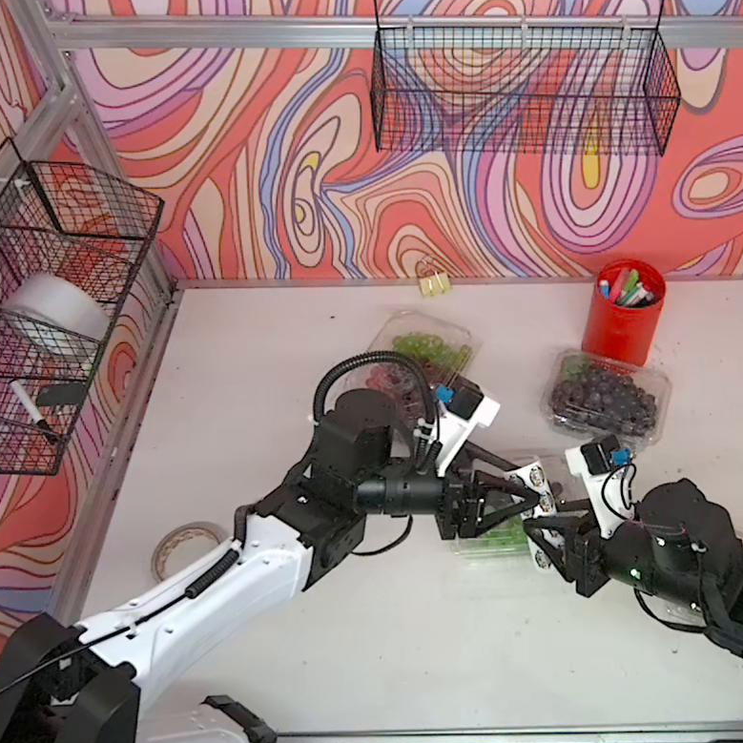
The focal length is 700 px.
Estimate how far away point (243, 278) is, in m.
1.258
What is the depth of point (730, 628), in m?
0.576
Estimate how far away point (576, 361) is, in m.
1.052
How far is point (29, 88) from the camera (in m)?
0.895
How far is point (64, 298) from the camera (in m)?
0.754
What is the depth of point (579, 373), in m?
1.054
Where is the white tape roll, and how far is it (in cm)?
(56, 301), 75.0 cm
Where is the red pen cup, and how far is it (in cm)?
(626, 297), 106.9 cm
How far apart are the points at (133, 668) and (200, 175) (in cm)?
83.6
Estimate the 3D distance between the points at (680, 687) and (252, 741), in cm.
48.2
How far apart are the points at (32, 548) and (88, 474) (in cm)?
15.0
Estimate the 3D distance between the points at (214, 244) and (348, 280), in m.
0.236
